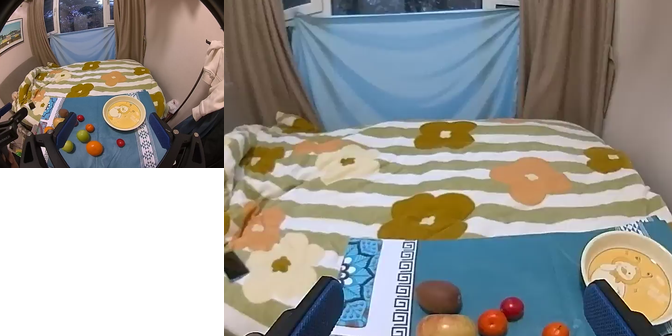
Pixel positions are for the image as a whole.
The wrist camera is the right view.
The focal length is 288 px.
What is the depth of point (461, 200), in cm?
89.3
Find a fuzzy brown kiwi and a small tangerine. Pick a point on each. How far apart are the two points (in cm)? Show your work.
Fuzzy brown kiwi: pixel (438, 296), depth ≈ 37.0 cm
Small tangerine: pixel (493, 324), depth ≈ 34.0 cm
Offset across the image ≈ 7.6 cm
Depth offset = 37.0 - 34.0 = 3.0 cm
Total distance = sqrt(offset across the image^2 + depth offset^2) = sqrt(7.6^2 + 3.0^2) = 8.2 cm
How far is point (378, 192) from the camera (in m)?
0.945
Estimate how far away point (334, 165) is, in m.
1.057
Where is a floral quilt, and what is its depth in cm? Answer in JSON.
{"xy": [420, 174], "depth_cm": 102.7}
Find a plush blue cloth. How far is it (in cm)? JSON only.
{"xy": [513, 276], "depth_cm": 43.9}
